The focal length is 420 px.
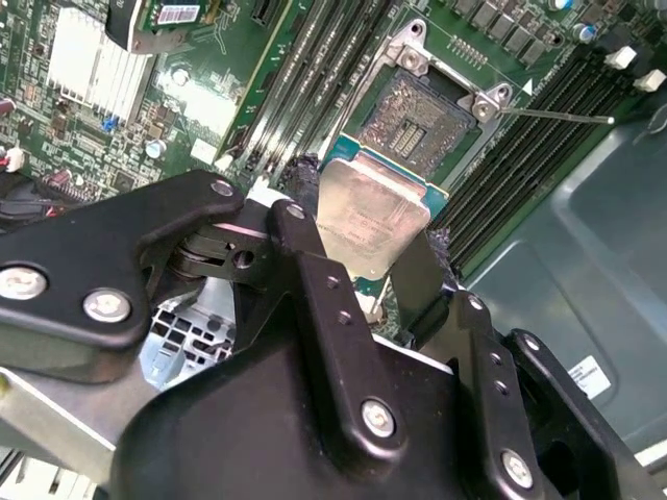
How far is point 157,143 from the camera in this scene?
23.7 cm

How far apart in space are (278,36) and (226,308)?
207 millimetres

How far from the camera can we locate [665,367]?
144 millimetres

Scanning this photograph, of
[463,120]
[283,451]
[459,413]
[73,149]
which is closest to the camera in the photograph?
[283,451]

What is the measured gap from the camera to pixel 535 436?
3.86 inches

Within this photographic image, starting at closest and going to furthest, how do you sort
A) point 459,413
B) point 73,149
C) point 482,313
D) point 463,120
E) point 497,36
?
point 459,413 < point 482,313 < point 497,36 < point 463,120 < point 73,149

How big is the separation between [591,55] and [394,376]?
19.2 cm

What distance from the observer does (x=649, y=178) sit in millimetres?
192

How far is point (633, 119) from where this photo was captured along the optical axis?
0.215m

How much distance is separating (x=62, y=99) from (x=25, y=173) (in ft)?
0.199

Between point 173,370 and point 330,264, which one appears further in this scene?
point 173,370

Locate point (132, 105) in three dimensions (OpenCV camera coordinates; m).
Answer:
(-0.108, -0.077, 0.223)

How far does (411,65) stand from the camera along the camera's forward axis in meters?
0.205

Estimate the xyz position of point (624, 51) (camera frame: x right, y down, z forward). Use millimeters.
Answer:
(133, -89, 185)

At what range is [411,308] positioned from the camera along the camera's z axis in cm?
13.8

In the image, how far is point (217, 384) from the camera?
0.061 m

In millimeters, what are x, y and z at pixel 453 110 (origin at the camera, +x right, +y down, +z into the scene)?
(65, -73, 218)

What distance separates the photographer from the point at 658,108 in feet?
0.665

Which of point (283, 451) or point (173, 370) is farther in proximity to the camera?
point (173, 370)

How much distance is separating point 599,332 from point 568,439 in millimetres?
104

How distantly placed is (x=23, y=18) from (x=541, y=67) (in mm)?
264

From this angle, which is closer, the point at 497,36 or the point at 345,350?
the point at 345,350

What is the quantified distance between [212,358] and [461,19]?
26.7 centimetres
